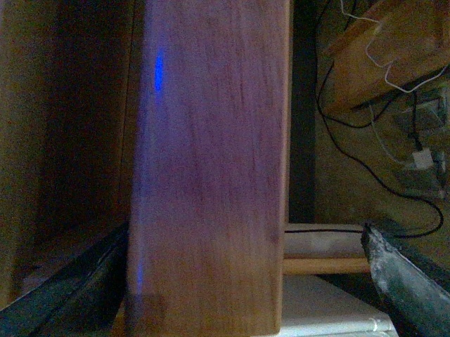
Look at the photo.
the upright wooden board at (211, 161) fingertip range: 3.6 cm
